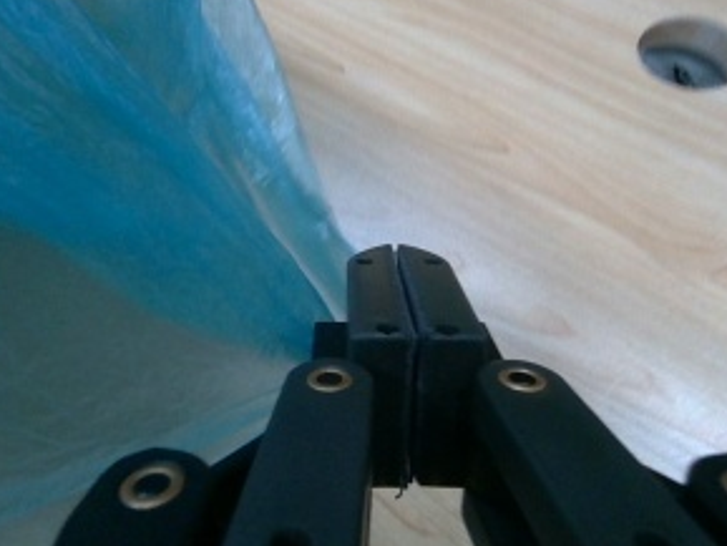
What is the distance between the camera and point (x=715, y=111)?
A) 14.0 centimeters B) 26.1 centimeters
B
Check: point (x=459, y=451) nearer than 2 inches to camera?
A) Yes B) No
B
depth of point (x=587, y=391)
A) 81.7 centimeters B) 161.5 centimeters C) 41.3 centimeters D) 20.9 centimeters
D
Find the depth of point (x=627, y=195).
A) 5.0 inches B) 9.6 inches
B
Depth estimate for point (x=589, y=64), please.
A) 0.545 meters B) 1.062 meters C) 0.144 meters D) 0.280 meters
D
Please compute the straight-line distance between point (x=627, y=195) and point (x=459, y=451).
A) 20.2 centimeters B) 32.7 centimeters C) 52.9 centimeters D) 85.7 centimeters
A
